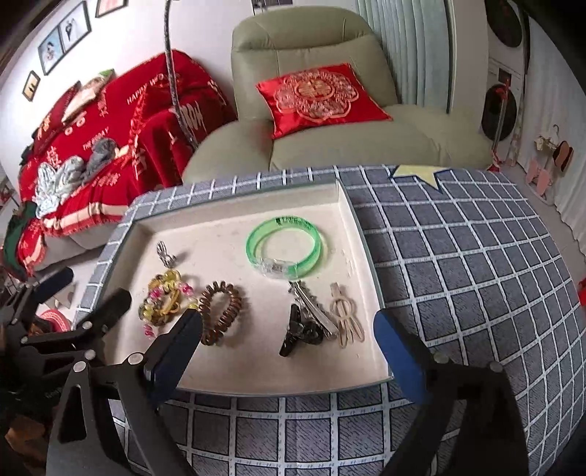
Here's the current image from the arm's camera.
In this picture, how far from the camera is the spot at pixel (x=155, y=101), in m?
~0.67m
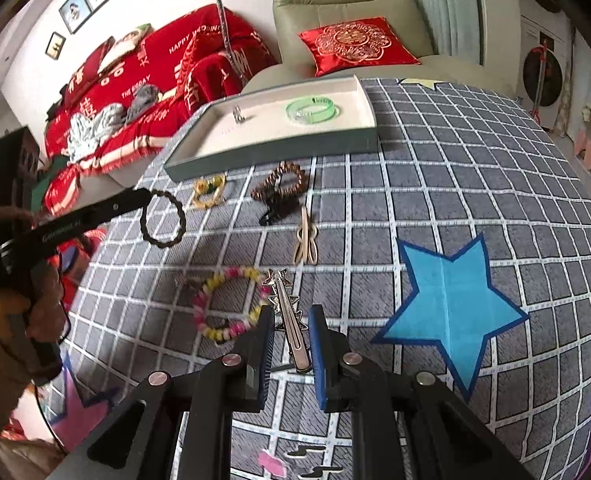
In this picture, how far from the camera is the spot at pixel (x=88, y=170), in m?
~1.08m
